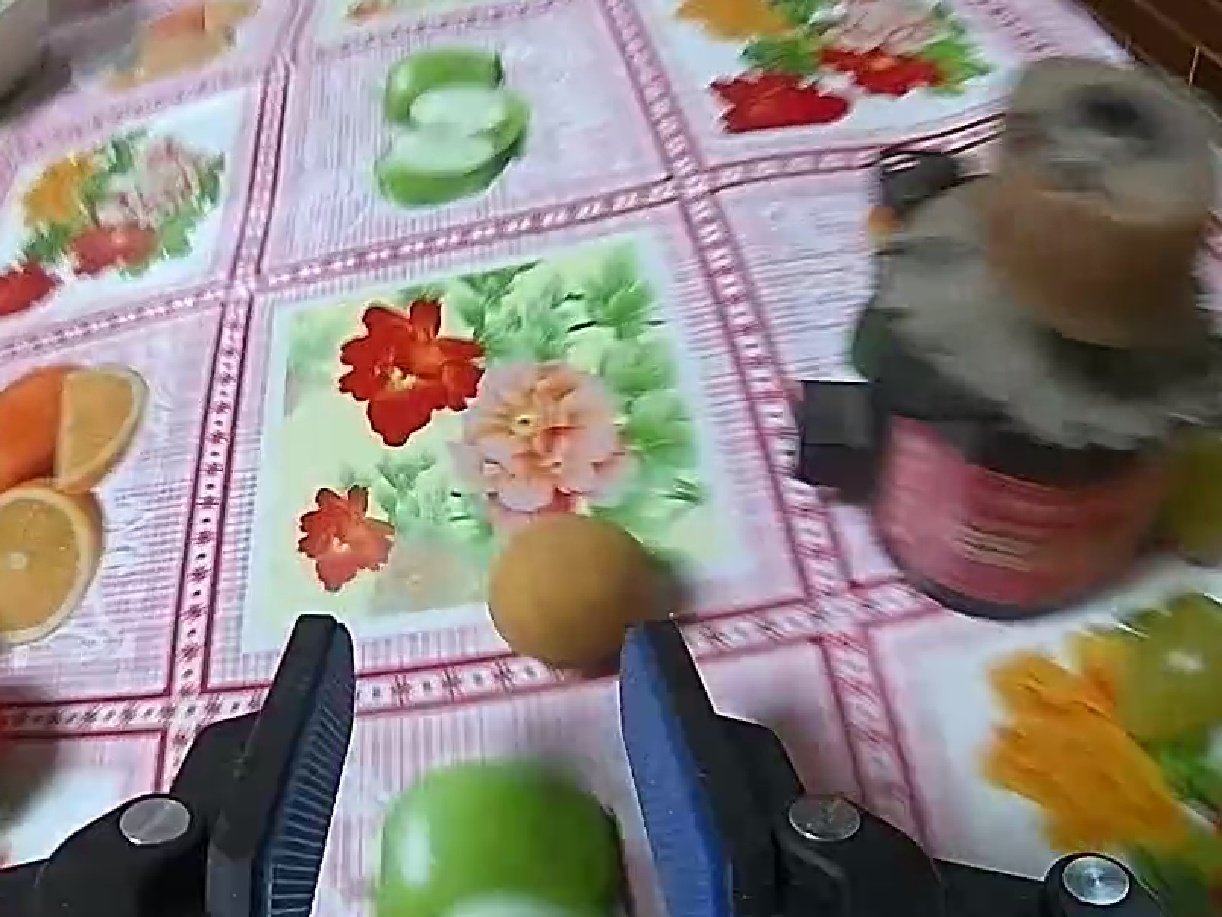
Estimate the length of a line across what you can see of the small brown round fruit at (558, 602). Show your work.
Real size ≈ 2.8 cm
Edge pixels: (511, 648), (630, 534)
Size in the image = sqrt((630 - 511)^2 + (648 - 534)^2) = 165 px
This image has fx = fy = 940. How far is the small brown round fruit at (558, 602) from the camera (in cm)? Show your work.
Distance from the camera = focal length * real size / size in the image = 940 * 2.8 / 165 = 16.0 cm
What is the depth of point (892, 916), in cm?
6.3
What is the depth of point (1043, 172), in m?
0.087
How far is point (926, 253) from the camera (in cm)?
13.2
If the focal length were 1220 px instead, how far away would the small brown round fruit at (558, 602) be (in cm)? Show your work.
Distance from the camera = focal length * real size / size in the image = 1220 * 2.8 / 165 = 20.7 cm
